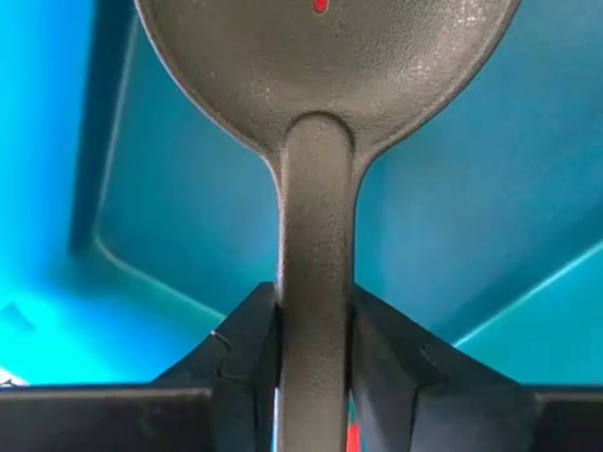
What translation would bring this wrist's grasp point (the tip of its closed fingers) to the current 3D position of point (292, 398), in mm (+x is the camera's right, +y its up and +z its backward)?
(-4, -17, 22)

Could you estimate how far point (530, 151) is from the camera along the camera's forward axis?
4.96 inches

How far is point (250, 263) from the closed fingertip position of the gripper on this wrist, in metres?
0.073

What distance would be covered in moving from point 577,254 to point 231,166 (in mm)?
123

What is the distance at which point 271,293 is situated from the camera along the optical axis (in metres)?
0.097

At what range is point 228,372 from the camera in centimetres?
6.0

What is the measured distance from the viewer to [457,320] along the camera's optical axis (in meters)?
0.173

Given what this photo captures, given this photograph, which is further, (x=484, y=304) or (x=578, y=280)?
(x=484, y=304)

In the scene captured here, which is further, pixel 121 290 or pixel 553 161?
pixel 121 290

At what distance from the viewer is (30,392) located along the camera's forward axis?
34 mm

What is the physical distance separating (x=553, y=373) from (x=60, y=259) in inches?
7.60

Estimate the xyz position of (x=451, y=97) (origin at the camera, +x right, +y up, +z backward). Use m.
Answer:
(0.030, 0.026, -0.084)

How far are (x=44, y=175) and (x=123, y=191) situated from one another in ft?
0.119

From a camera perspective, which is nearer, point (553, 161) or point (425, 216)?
point (553, 161)

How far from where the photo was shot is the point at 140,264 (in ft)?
0.636

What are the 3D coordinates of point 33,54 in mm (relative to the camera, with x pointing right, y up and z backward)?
(-71, 45, -102)

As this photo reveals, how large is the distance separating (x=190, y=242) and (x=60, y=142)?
67 mm

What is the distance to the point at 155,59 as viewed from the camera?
13.2 cm

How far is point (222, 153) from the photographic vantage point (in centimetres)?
14.8

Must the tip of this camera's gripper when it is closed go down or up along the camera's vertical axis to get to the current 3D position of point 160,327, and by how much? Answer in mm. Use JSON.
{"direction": "down", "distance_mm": 28}

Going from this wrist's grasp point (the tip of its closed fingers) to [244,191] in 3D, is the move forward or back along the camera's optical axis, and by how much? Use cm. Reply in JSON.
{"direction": "forward", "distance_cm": 4.6}

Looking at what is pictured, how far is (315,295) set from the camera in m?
0.086

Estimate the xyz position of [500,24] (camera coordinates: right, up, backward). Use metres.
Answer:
(0.038, 0.038, -0.080)

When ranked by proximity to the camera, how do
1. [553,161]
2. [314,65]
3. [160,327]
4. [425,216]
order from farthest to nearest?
1. [160,327]
2. [425,216]
3. [553,161]
4. [314,65]

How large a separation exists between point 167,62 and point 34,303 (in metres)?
0.133

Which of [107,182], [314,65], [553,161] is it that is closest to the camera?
[314,65]

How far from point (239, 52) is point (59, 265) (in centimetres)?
14.0
